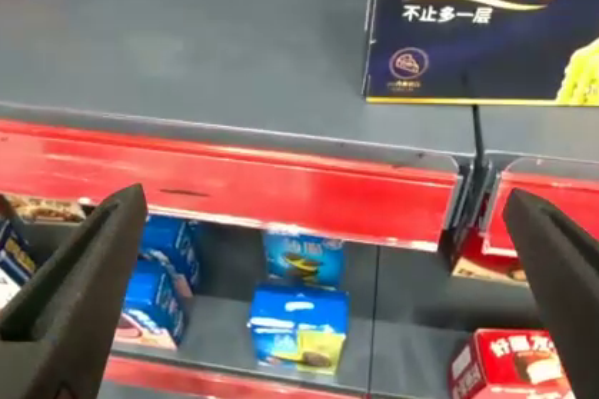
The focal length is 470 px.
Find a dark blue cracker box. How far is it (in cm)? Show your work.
Position in the image: (299, 315)
Edges: (249, 321), (346, 334)
Span in pixels = √((346 - 249)² + (334 - 321)²) = 98 px
Physical span ≈ 9.4 cm
Distance from the camera = focal length · physical span / span in pixels = 470 · 9.4 / 98 = 45.1 cm
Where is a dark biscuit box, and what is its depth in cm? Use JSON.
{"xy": [499, 30], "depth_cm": 19.7}
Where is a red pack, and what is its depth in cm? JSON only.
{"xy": [508, 381], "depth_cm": 44.3}
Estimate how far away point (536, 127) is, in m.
0.22
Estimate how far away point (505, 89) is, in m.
0.22
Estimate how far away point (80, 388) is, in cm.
8.4
